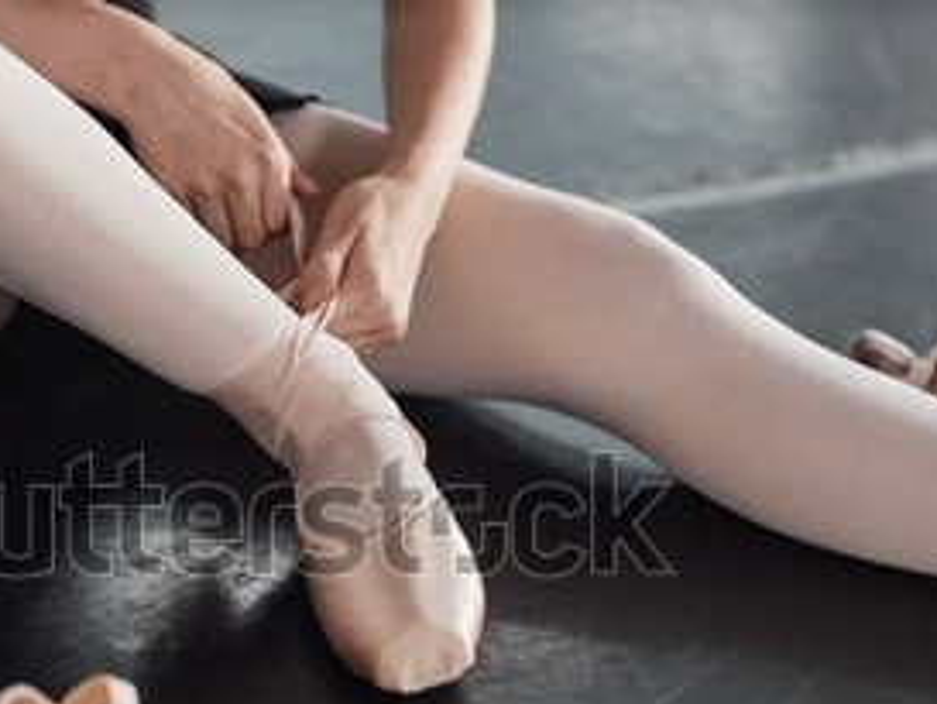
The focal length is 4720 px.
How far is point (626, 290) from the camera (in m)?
2.834
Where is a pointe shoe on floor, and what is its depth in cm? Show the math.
Location: (365, 516)
Edge pixels: (296, 327), (441, 685)
Apparent size = sqrt((441 - 296)^2 + (685 - 327)^2) = 386 px
Physical size ≈ 21.9 cm
Distance from the camera = focal length * physical size / apparent size = 4720 * 21.9 / 386 = 267.8 cm
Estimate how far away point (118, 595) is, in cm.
276.1
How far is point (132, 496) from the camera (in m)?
2.889
